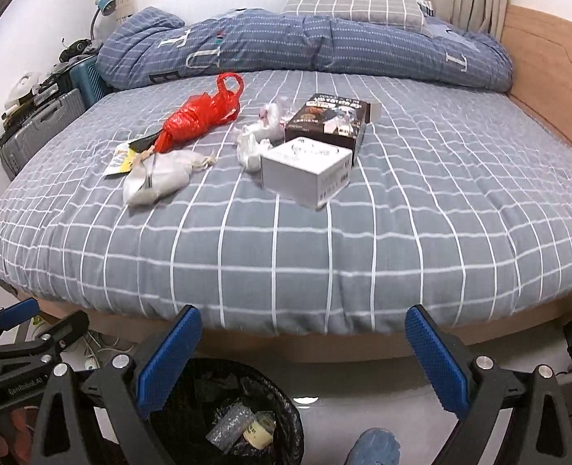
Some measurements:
Input: please estimate depth for the dark printed box
I need it in millimetres. Roughly is fine.
Output: The depth is 301 mm.
Input: Check whether the camera can see a white crumpled bag. Yes or no?
Output: yes
Input: Estimate the distance between the camera and point (363, 436). I need it in millimetres. Roughly is fine.
Output: Around 447 mm.
Input: Find a grey checked bedspread and give the pixel.
Output: (341, 234)
Input: Along the viewing direction, how far away is point (487, 291)? I need it in millimetres. Roughly is fine.
Output: About 198 mm.
Input: How far would I have to move to get from the white carton at (306, 169) to point (485, 268) in a straight line? I need it in millimetres. Roughly is fine.
Output: Best guess: 214 mm.
